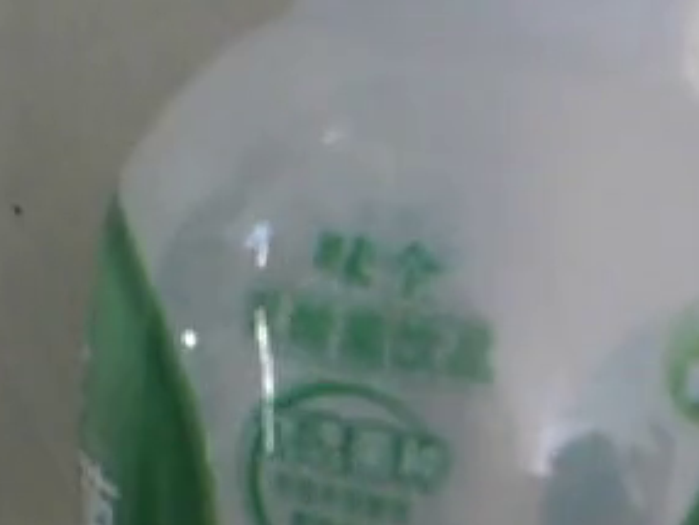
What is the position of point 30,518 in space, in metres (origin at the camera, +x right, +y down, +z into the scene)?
(-0.040, 0.032, 0.150)

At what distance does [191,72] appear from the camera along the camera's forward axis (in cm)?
14.4

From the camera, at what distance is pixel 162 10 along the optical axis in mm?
143

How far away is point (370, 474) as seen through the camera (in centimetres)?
9.6

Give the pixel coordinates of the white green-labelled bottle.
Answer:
(421, 411)

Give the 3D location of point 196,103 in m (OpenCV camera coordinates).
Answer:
(-0.017, -0.018, 0.135)

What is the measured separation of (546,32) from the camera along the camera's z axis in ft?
0.419

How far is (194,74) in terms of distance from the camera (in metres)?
0.143

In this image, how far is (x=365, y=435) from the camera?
0.315 feet

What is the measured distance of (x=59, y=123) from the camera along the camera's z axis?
144 millimetres

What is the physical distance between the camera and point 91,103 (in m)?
0.144
